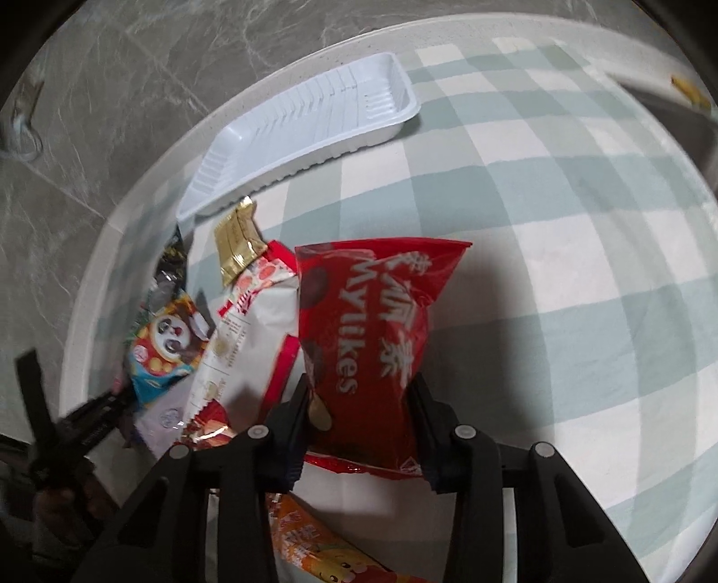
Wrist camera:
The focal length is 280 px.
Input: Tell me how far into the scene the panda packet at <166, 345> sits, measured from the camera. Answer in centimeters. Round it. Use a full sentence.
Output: From the viewpoint of this photo, the panda packet at <166, 345> is 15cm away.
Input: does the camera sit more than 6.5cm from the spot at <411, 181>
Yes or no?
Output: Yes
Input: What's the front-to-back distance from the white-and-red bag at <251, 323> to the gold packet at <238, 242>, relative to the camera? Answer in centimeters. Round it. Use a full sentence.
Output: The gold packet at <238, 242> is more remote from the camera than the white-and-red bag at <251, 323> by 5cm.
